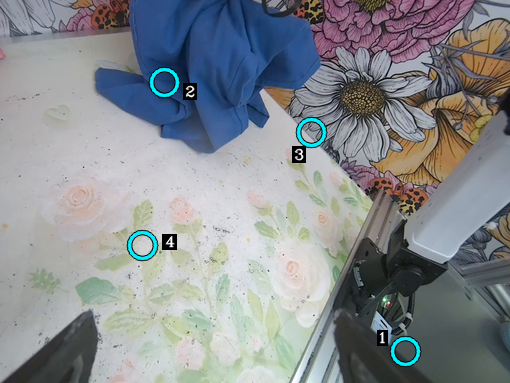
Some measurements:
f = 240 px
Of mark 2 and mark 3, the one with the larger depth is mark 3.
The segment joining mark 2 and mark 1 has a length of 64.5 centimetres.
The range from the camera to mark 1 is 50.2 centimetres.
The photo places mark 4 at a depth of 34.0 centimetres.
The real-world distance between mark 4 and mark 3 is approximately 62.2 centimetres.
